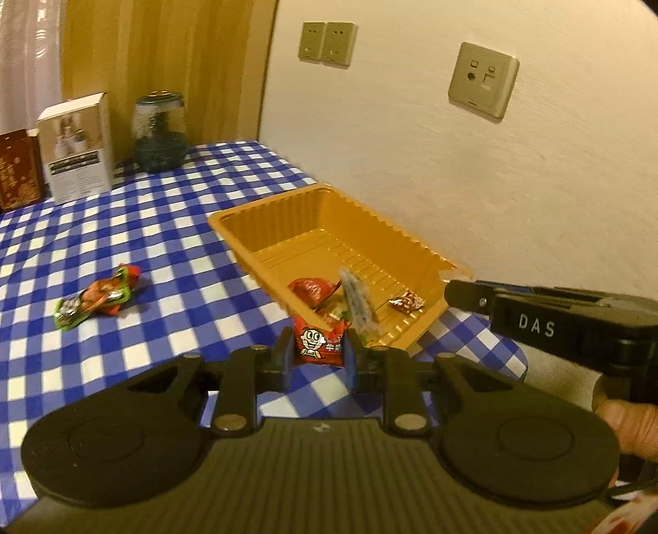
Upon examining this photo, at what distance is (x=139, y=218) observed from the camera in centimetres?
43.9

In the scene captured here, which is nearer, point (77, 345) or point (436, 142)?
point (77, 345)

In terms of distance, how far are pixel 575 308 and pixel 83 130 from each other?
653mm

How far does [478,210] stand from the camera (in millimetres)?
365

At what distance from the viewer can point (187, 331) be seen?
11.83 inches

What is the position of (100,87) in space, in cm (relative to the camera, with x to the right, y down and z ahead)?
(-46.9, -36.7, 45.1)

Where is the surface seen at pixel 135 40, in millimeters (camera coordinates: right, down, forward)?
(-391, -466, 436)

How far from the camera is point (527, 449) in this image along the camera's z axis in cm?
4.3

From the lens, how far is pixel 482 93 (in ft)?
0.992

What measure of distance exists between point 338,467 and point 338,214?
1.421 ft

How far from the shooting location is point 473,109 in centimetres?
32.5

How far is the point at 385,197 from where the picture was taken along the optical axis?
0.494m

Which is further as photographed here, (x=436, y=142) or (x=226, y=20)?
(x=226, y=20)

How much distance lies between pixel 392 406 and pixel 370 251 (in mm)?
380

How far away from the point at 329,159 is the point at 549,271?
0.441 m

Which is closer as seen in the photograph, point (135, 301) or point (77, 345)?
point (77, 345)

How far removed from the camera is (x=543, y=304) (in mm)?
103
